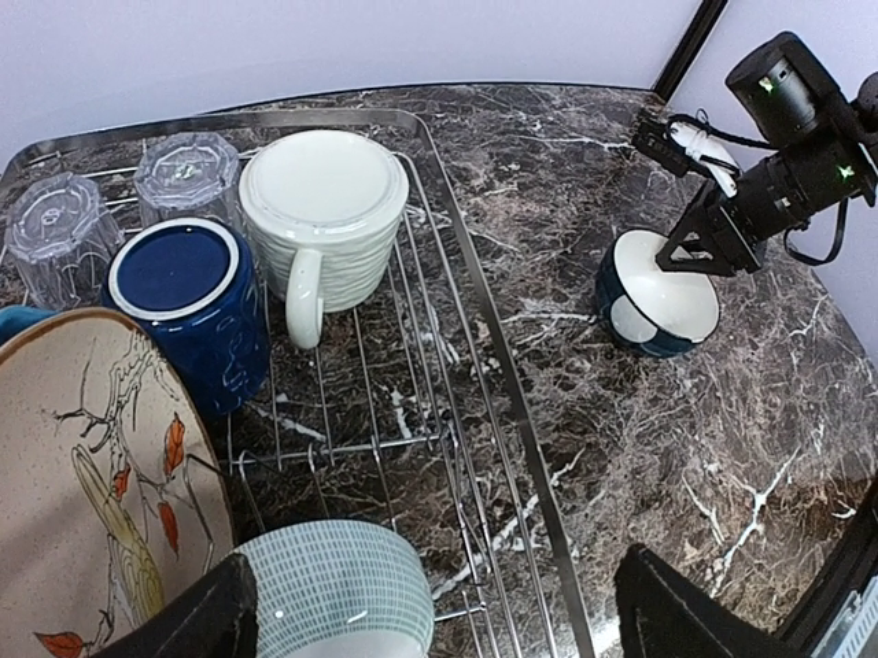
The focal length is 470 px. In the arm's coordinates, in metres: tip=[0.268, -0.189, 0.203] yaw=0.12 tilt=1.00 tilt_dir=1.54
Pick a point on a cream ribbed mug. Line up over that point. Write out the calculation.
Cream ribbed mug: at (324, 192)
Spot straight below the gripper: (389, 588)
Offset right in the image ≈ -0.045 m
Offset up in the image ≈ 0.201 m
Image right, in the arm's axes = (cos(yaw), sin(yaw)) = (cos(0.12), sin(0.12)) = (0.993, 0.120)
Image up, in the arm's axes = (-sin(yaw), cos(yaw)) = (-0.120, 0.993)
Move = offset right * image right + offset up * image up = -0.045 * (0.993, 0.120) + 0.201 * (-0.120, 0.993) = (-0.069, 0.194) m
Target = tip + move = (0.268, -0.189) + (-0.069, 0.194) = (0.199, 0.005) m
Distance to move = sqrt((-0.069)^2 + 0.194^2) = 0.206 m
Already lined up (within 0.02 m)? 0.206 >= 0.02, so no
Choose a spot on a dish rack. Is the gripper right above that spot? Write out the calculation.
Dish rack: at (449, 428)
Spot straight below the gripper: (389, 588)
Offset right in the image ≈ 0.054 m
Offset up in the image ≈ 0.111 m
Image right, in the arm's axes = (cos(yaw), sin(yaw)) = (cos(0.12), sin(0.12)) = (0.993, 0.120)
Image up, in the arm's axes = (-sin(yaw), cos(yaw)) = (-0.120, 0.993)
Move = offset right * image right + offset up * image up = 0.054 * (0.993, 0.120) + 0.111 * (-0.120, 0.993) = (0.040, 0.117) m
Target = tip + move = (0.268, -0.189) + (0.040, 0.117) = (0.308, -0.072) m
Distance to move = sqrt(0.040^2 + 0.117^2) = 0.124 m
Lined up (within 0.02 m)? 0.124 >= 0.02, so no
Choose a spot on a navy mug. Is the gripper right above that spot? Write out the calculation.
Navy mug: at (181, 277)
Spot straight below the gripper: (389, 588)
Offset right in the image ≈ -0.108 m
Offset up in the image ≈ 0.131 m
Image right, in the arm's axes = (cos(yaw), sin(yaw)) = (cos(0.12), sin(0.12)) = (0.993, 0.120)
Image up, in the arm's axes = (-sin(yaw), cos(yaw)) = (-0.120, 0.993)
Move = offset right * image right + offset up * image up = -0.108 * (0.993, 0.120) + 0.131 * (-0.120, 0.993) = (-0.123, 0.117) m
Target = tip + move = (0.268, -0.189) + (-0.123, 0.117) = (0.145, -0.072) m
Distance to move = sqrt((-0.123)^2 + 0.117^2) = 0.170 m
Lined up (within 0.02 m)? 0.170 >= 0.02, so no
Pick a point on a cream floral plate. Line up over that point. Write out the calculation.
Cream floral plate: at (114, 517)
Spot straight below the gripper: (389, 588)
Offset right in the image ≈ -0.109 m
Offset up in the image ≈ 0.013 m
Image right, in the arm's axes = (cos(yaw), sin(yaw)) = (cos(0.12), sin(0.12)) = (0.993, 0.120)
Image up, in the arm's axes = (-sin(yaw), cos(yaw)) = (-0.120, 0.993)
Move = offset right * image right + offset up * image up = -0.109 * (0.993, 0.120) + 0.013 * (-0.120, 0.993) = (-0.110, 0.000) m
Target = tip + move = (0.268, -0.189) + (-0.110, 0.000) = (0.158, -0.189) m
Distance to move = sqrt((-0.110)^2 + 0.000^2) = 0.110 m
Already lined up (within 0.02 m)? 0.110 >= 0.02, so no
